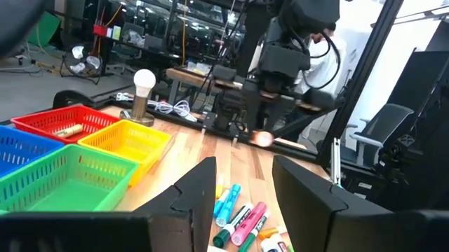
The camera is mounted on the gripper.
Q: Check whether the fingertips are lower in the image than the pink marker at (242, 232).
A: no
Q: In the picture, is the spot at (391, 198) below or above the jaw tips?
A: below
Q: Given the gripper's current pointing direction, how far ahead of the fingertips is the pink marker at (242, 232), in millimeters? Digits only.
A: 174
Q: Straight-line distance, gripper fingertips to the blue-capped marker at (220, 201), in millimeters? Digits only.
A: 319
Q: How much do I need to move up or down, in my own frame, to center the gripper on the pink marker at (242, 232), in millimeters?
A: down: 212
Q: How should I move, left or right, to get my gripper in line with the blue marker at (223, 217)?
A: left
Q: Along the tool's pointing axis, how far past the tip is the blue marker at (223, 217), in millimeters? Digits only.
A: 194
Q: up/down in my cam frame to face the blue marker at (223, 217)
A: down
